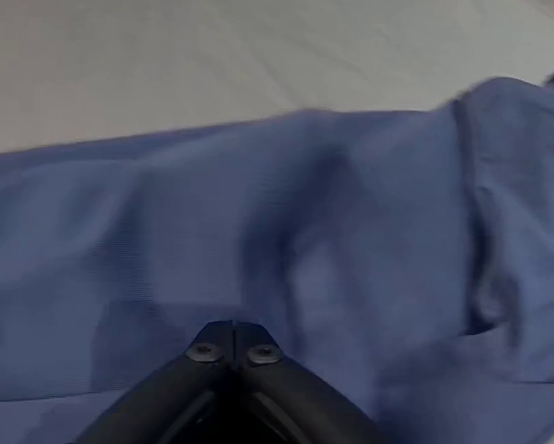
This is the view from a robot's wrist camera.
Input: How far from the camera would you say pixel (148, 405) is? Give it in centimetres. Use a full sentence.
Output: The depth of pixel (148, 405) is 7.1 centimetres.
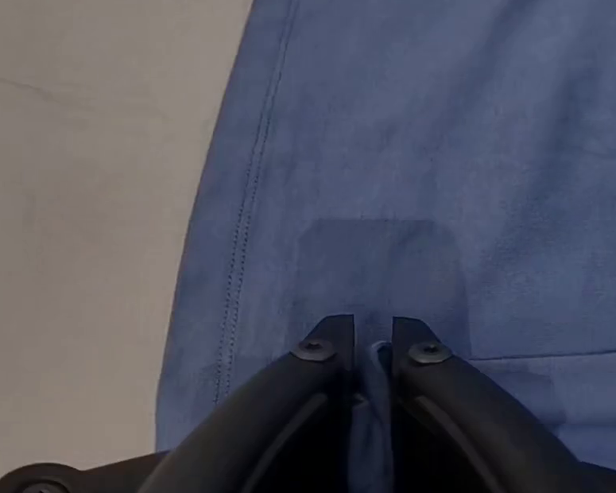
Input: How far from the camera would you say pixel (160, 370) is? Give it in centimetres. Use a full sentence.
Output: The depth of pixel (160, 370) is 12.9 centimetres.
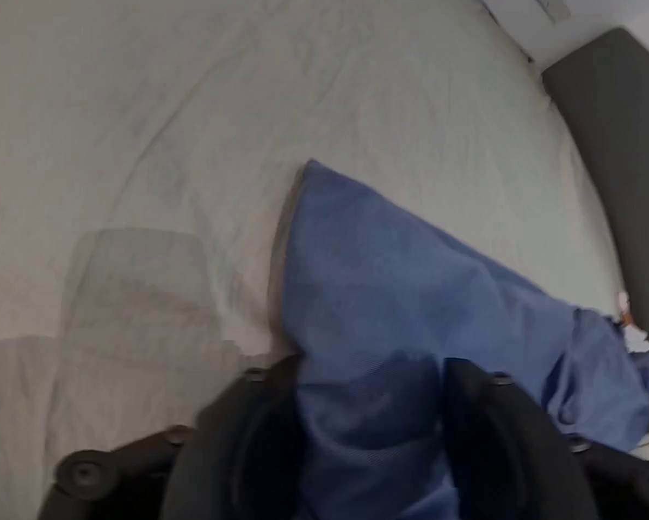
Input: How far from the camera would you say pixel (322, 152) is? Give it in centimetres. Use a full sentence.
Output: The depth of pixel (322, 152) is 14.8 centimetres.
